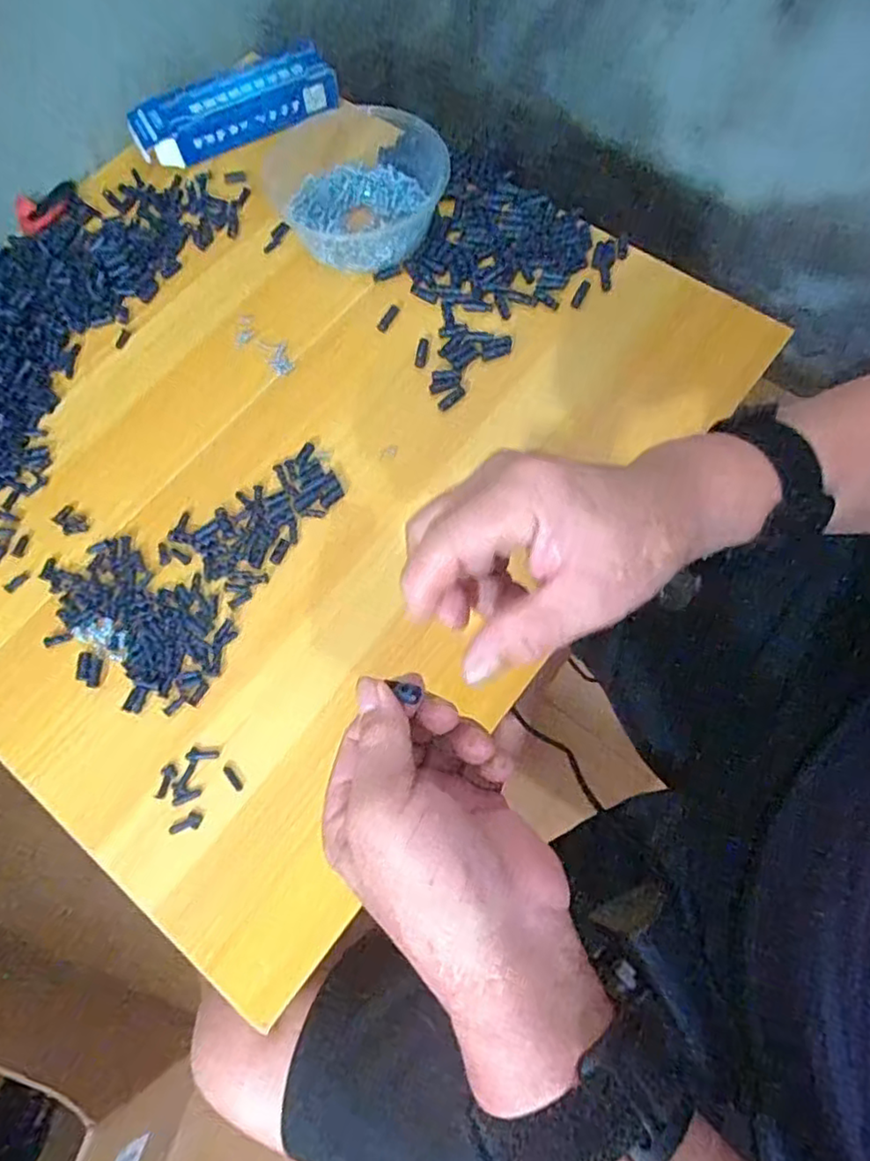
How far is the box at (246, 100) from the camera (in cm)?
56.2
